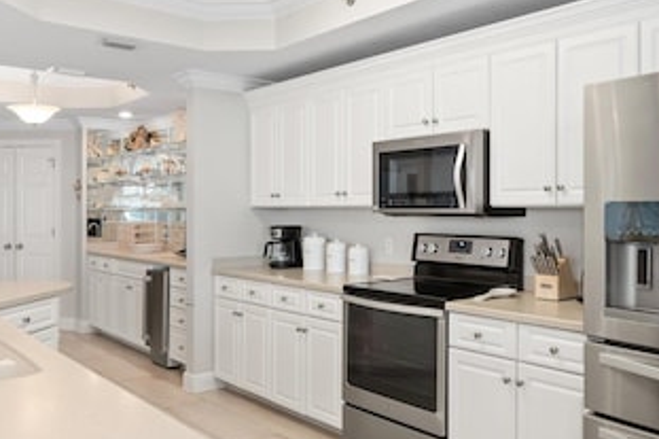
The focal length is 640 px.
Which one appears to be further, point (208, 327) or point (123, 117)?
point (123, 117)

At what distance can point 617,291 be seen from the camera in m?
2.15

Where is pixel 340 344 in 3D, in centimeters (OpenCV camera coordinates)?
(7, 70, 362)

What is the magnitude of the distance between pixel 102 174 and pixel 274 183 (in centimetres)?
334

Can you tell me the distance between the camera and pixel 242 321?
4.43m

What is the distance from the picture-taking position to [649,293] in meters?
2.05

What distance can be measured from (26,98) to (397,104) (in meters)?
4.19

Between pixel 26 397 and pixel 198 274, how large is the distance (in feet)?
10.5

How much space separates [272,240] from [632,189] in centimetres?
307

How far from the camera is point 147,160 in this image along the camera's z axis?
6.83 m

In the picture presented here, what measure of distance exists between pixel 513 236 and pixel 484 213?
1.11 feet

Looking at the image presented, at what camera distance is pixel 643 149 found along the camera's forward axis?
2030 mm

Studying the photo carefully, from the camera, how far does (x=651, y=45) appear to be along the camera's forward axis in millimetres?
2504

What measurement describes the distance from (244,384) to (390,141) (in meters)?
1.96

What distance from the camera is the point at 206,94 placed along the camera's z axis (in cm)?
470

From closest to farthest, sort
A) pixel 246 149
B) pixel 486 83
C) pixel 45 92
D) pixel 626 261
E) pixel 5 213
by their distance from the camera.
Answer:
1. pixel 626 261
2. pixel 486 83
3. pixel 246 149
4. pixel 45 92
5. pixel 5 213

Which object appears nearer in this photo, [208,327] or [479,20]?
[479,20]

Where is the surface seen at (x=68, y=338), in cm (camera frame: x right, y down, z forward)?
(-264, 121, 679)

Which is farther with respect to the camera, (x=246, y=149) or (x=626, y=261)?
(x=246, y=149)

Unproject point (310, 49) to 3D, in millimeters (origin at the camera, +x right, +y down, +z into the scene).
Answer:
(-107, -1035, 3956)

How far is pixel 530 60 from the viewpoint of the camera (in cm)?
294

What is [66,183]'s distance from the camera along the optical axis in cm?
744

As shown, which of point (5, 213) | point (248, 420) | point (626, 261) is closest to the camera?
point (626, 261)
